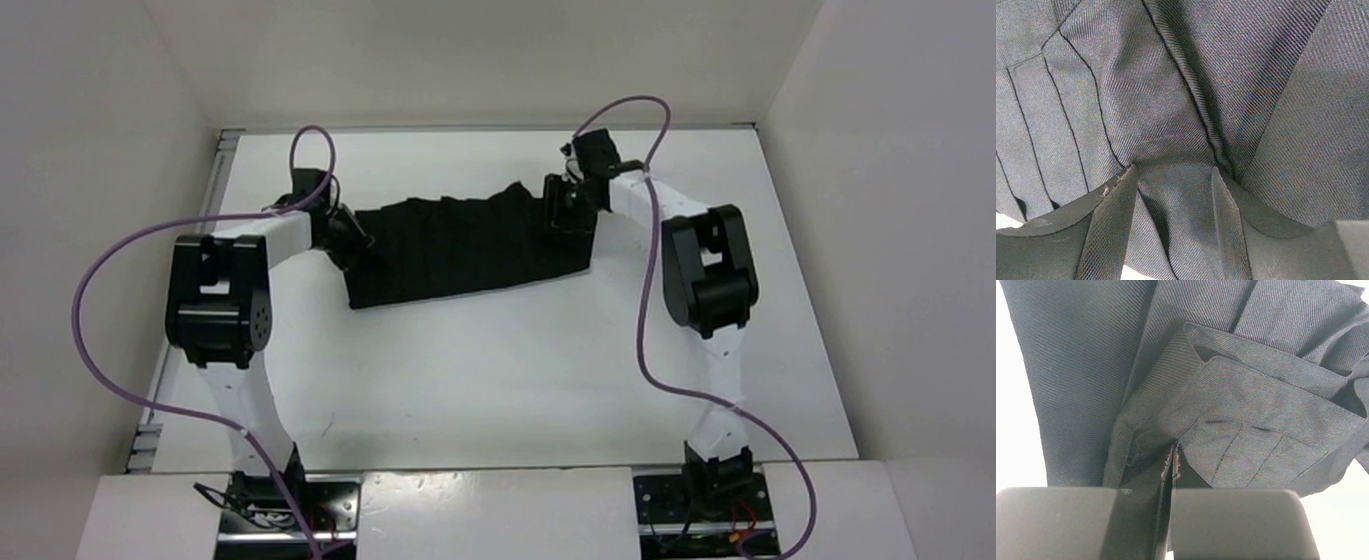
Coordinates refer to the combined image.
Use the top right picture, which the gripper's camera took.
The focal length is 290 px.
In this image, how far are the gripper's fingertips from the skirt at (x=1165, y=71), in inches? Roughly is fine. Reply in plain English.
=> I estimate 2 inches.
